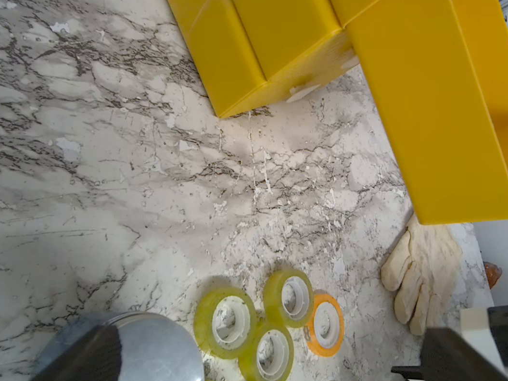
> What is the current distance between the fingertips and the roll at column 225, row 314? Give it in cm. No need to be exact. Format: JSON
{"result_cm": 18}
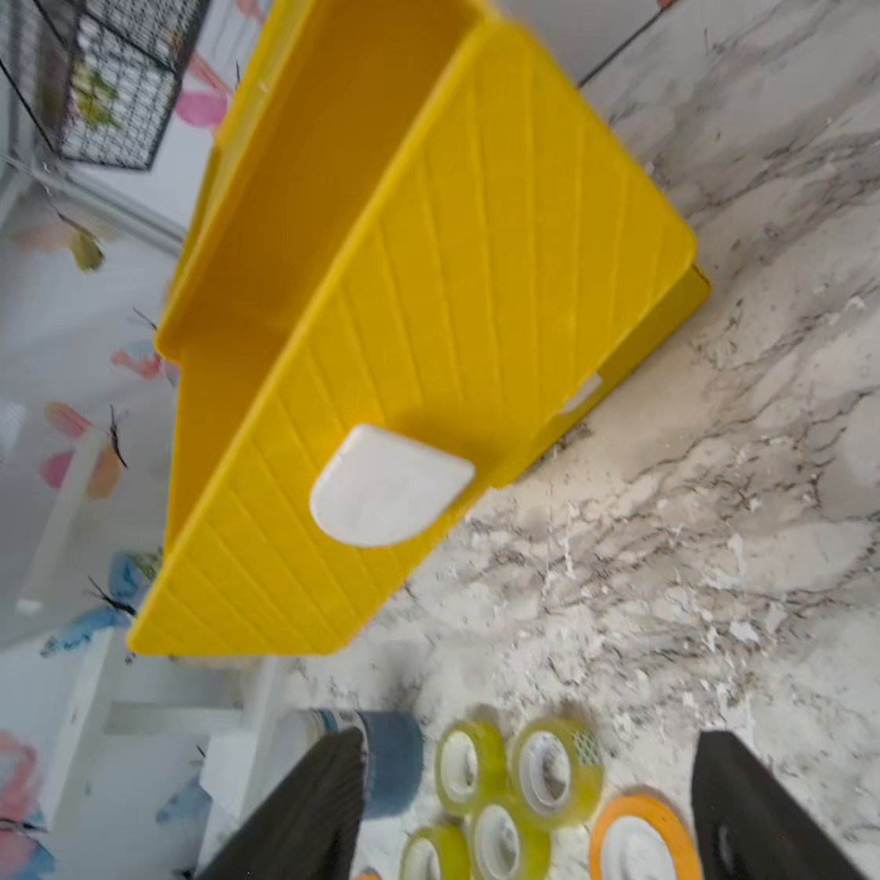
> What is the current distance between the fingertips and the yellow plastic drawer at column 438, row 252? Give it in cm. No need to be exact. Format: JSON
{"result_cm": 9}
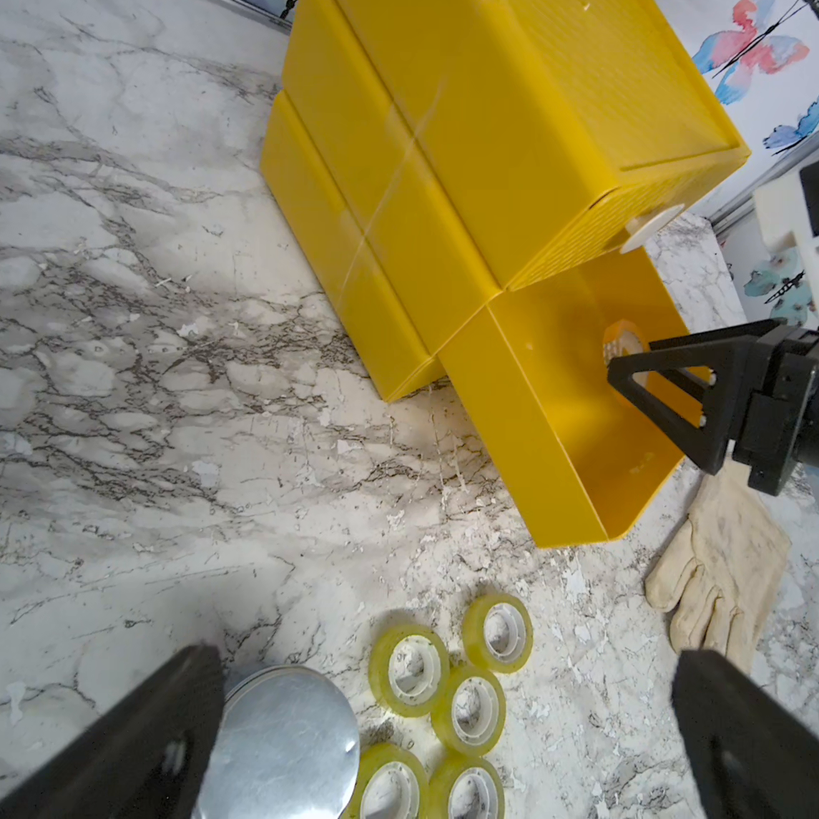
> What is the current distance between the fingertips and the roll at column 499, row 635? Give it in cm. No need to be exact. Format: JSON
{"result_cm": 28}
